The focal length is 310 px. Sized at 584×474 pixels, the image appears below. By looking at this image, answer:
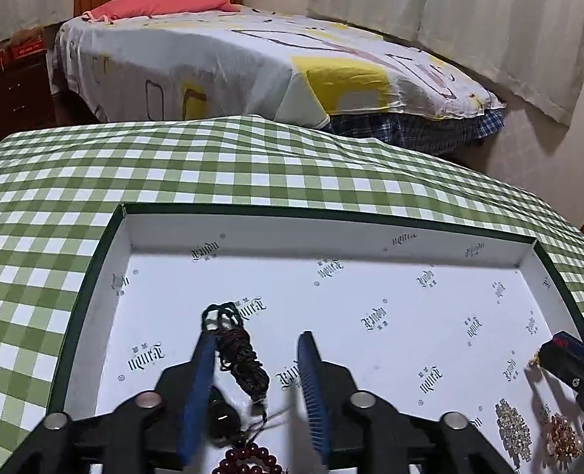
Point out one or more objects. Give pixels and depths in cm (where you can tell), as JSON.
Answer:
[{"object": "shallow white-lined box", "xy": [125, 246], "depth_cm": 16.4}, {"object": "checked tablecloth", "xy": [3, 266], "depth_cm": 14.5}, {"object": "bed", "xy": [257, 59], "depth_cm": 39.6}, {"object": "gold pearl-flower brooch", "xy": [564, 439]}, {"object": "nightstand", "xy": [13, 89]}]

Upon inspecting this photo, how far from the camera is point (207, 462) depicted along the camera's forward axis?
10.2cm

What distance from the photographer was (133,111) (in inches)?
29.14

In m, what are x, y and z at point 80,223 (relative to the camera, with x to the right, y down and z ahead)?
(-0.151, -0.013, 0.188)

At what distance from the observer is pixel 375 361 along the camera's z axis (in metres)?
0.153

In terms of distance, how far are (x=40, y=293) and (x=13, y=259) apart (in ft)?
0.152

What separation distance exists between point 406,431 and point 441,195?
263 mm

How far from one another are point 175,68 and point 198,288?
54.3 cm

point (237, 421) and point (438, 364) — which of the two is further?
point (438, 364)

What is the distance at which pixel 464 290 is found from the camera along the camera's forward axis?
0.205m

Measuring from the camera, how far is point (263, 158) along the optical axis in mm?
275

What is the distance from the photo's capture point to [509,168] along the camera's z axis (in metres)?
1.360

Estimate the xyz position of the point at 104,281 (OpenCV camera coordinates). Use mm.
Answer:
(-92, 21, 134)

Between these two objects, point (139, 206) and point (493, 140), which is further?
point (493, 140)

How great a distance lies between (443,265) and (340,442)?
0.628ft

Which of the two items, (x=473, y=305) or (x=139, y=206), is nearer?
(x=139, y=206)

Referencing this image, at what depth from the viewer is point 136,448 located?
4.8cm

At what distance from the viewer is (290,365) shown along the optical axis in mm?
144
